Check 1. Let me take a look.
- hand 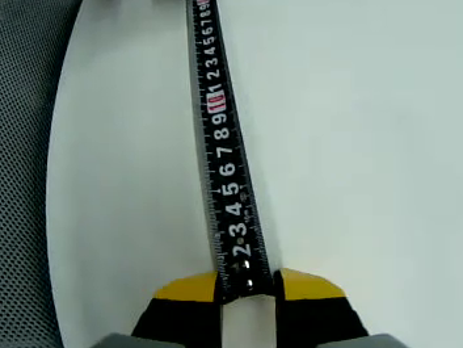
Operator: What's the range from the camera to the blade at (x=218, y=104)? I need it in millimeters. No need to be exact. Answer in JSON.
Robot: {"result_mm": 146}
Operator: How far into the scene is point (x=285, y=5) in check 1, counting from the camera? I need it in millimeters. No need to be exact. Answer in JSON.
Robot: {"result_mm": 183}
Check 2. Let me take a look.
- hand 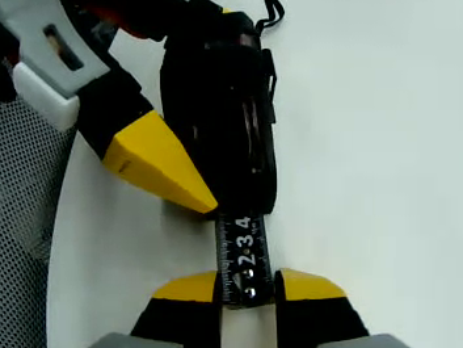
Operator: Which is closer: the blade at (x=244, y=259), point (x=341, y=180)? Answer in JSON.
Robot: {"result": "blade at (x=244, y=259)"}
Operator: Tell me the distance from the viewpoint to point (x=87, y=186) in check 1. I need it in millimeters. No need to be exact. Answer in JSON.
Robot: {"result_mm": 162}
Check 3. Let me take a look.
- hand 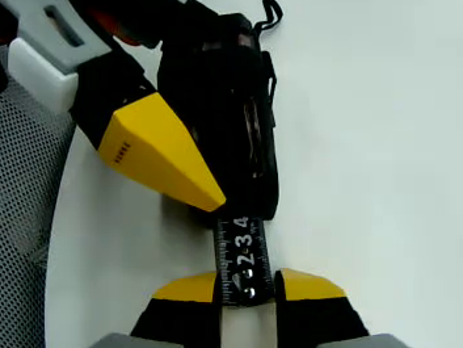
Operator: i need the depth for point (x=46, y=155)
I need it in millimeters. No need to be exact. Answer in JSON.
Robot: {"result_mm": 201}
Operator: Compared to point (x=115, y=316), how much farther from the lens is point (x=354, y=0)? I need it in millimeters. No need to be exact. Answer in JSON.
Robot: {"result_mm": 122}
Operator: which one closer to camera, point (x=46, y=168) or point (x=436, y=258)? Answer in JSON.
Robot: {"result": "point (x=436, y=258)"}
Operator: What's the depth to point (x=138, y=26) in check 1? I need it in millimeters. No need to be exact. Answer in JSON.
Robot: {"result_mm": 199}
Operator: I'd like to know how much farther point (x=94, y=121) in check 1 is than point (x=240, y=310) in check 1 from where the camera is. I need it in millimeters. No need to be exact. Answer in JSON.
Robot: {"result_mm": 46}
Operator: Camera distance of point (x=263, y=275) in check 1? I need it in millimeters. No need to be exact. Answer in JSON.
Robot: {"result_mm": 113}
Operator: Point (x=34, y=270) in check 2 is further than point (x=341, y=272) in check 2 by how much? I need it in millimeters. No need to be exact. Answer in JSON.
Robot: {"result_mm": 38}
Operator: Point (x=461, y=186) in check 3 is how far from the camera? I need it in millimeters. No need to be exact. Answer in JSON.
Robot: {"result_mm": 127}
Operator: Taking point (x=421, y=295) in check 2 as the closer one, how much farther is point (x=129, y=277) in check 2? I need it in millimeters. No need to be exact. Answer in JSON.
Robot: {"result_mm": 36}
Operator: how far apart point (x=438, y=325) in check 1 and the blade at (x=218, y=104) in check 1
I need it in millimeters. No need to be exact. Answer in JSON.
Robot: {"result_mm": 180}
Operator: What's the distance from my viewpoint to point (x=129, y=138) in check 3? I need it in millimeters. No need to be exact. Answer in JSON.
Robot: {"result_mm": 85}
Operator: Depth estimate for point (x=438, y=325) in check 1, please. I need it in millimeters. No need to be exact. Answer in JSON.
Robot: {"result_mm": 107}
